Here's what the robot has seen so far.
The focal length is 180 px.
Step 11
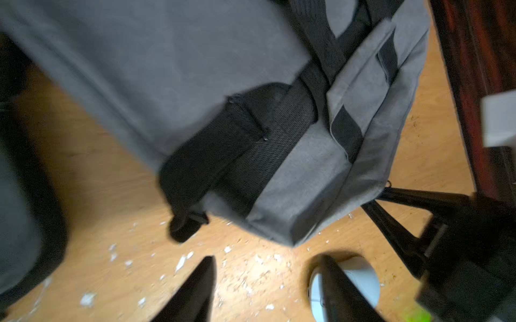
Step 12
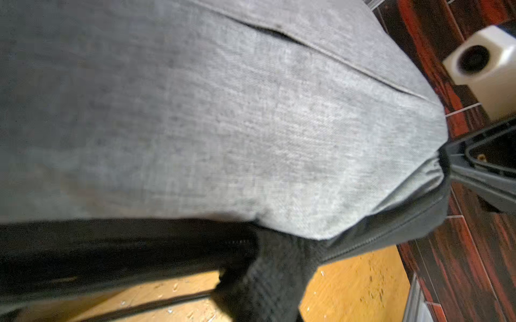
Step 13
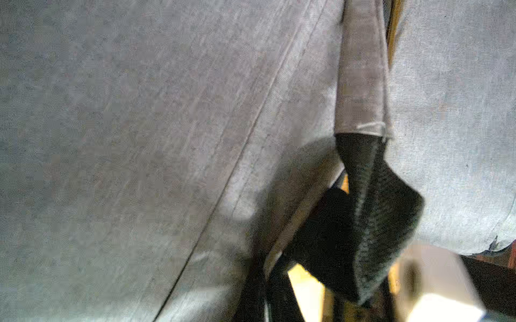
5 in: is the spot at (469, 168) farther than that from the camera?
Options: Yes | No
Yes
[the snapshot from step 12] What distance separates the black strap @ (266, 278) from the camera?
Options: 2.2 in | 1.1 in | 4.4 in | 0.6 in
2.2 in
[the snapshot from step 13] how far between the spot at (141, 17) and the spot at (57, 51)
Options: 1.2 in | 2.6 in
1.2 in
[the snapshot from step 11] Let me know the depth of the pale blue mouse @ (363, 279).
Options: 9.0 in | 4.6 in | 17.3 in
9.0 in
